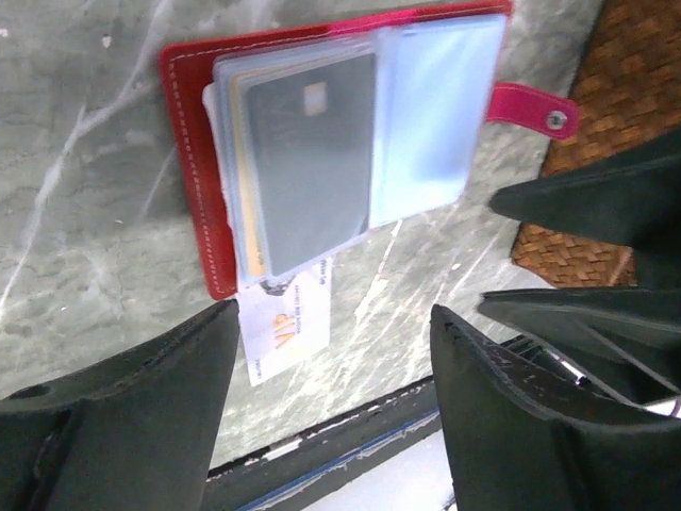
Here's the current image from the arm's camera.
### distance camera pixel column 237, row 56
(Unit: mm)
143 mm

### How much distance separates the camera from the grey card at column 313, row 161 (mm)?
177 mm

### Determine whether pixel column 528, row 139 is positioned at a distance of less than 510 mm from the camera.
Yes

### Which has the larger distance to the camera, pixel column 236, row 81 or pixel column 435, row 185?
Pixel column 435, row 185

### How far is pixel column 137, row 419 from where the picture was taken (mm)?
80 mm

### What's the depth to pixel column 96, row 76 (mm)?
129 mm

